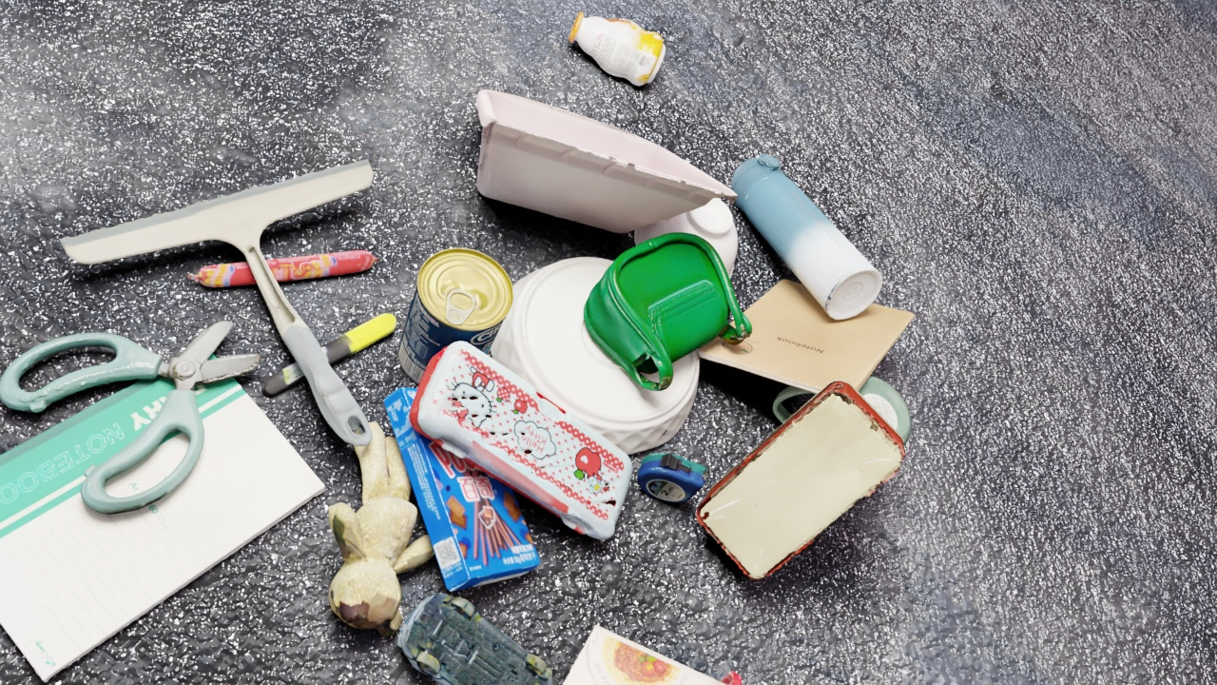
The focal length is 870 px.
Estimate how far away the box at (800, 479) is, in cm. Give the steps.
Edges: (722, 549), (877, 413)
Actual size parallel to the image plane ≈ 17.1 cm
Size in pixels = √((877 − 722)² + (549 − 413)²) = 206 px
Distance = focal length × actual size / size in pixels = 870 × 17.1 / 206 = 72.2 cm
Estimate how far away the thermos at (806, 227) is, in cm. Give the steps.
Edges: (738, 166), (866, 309)
Actual size parallel to the image plane ≈ 20.3 cm
Size in pixels = √((866 − 738)² + (309 − 166)²) = 192 px
Distance = focal length × actual size / size in pixels = 870 × 20.3 / 192 = 92.0 cm
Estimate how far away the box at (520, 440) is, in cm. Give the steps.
Edges: (424, 374), (624, 499)
Actual size parallel to the image plane ≈ 18.7 cm
Size in pixels = √((624 − 424)² + (499 − 374)²) = 236 px
Distance = focal length × actual size / size in pixels = 870 × 18.7 / 236 = 68.9 cm
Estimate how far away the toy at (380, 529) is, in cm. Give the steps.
Edges: (379, 425), (378, 630)
Actual size parallel to the image plane ≈ 15.1 cm
Size in pixels = √((379 − 378)² + (630 − 425)²) = 205 px
Distance = focal length × actual size / size in pixels = 870 × 15.1 / 205 = 64.1 cm
